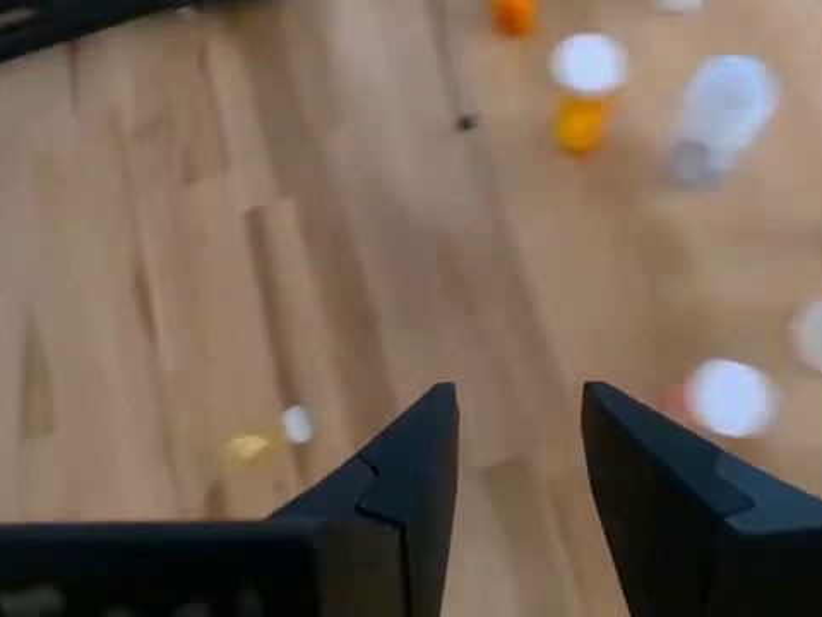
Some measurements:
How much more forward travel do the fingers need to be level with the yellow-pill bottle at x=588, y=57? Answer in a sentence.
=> The yellow-pill bottle at x=588, y=57 lies ahead of the gripper tips, along the gripper axis, by 150 millimeters.
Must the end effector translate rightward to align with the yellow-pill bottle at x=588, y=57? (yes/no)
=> yes
